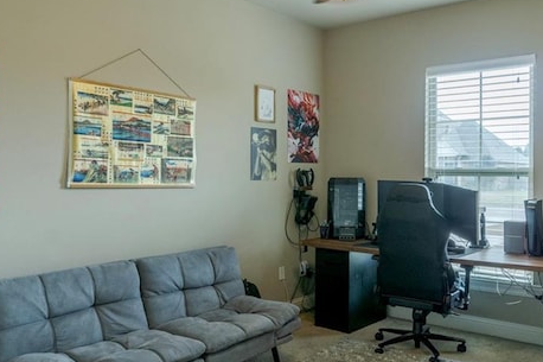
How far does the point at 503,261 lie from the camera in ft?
10.7

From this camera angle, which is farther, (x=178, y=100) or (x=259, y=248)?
(x=259, y=248)

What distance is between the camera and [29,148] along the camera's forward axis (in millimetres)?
2970

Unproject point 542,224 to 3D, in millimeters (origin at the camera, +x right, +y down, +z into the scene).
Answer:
(2031, 329, 3521)

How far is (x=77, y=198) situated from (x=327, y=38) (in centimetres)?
308

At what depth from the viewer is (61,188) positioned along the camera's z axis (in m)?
3.13

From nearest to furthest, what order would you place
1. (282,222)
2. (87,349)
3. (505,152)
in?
(87,349) → (505,152) → (282,222)

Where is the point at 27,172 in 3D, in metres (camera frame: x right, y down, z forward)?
(-1.41, -0.05, 2.97)

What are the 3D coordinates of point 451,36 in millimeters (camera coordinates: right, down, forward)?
(1595, -1285, 4225)

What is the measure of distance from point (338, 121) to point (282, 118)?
69 cm

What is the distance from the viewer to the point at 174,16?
375 cm

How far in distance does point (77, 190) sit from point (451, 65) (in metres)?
3.18

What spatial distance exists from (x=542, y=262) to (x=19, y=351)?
125 inches

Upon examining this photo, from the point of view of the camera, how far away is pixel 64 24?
123 inches

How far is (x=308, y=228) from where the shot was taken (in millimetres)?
4918

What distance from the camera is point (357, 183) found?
4.59 meters

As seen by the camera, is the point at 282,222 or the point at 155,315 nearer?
the point at 155,315

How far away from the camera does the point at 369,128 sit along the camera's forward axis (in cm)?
478

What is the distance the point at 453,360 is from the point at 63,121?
3.09 m

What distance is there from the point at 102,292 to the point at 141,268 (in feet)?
1.04

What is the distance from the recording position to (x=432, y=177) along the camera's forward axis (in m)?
4.36

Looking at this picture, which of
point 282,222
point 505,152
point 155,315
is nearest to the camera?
point 155,315

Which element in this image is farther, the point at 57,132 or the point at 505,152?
the point at 505,152
